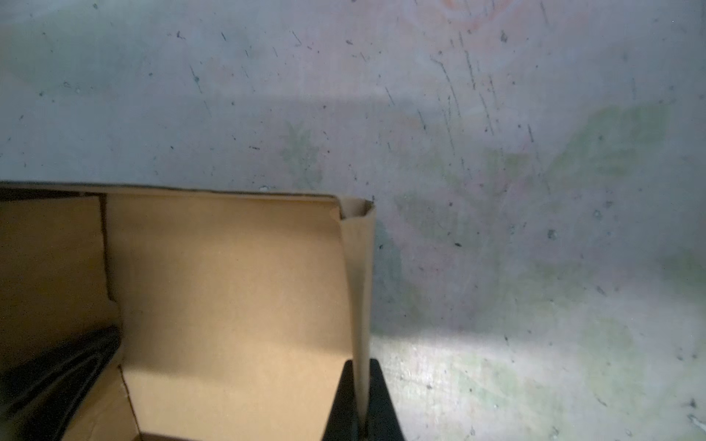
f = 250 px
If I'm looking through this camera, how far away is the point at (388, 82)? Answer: Depth: 12.5 cm.
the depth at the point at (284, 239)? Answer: It's roughly 12.6 cm from the lens.
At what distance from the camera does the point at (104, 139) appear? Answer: The point at (104, 139) sits about 15.5 cm away.
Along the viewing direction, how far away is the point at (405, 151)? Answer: Close to 12.5 cm.
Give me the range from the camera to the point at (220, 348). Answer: About 13.8 cm.
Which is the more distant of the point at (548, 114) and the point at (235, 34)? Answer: The point at (235, 34) is the farther one.
